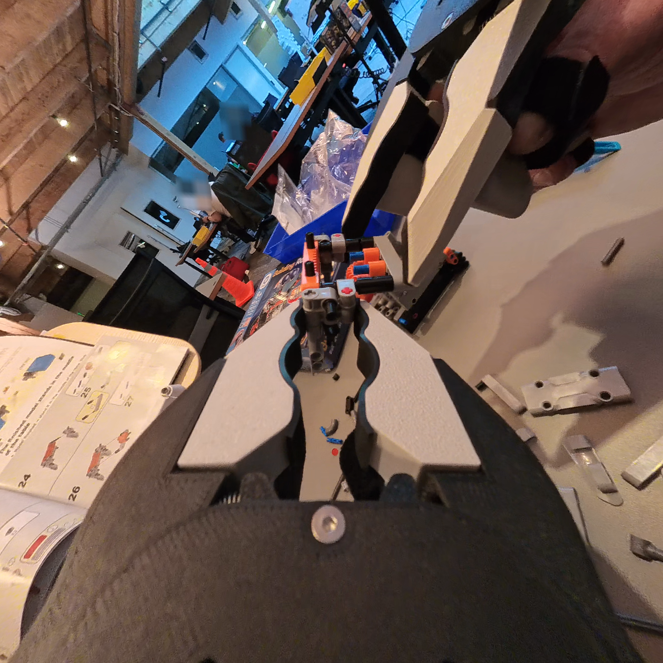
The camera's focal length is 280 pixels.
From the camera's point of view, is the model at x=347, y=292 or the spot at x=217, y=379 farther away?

The model at x=347, y=292.

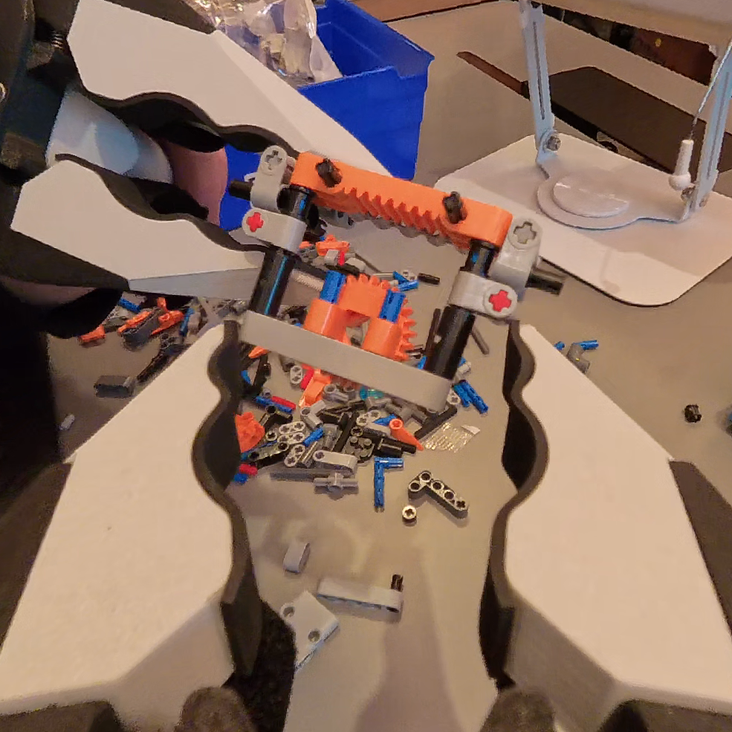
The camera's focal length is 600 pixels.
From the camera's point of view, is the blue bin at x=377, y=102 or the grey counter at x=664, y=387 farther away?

The blue bin.

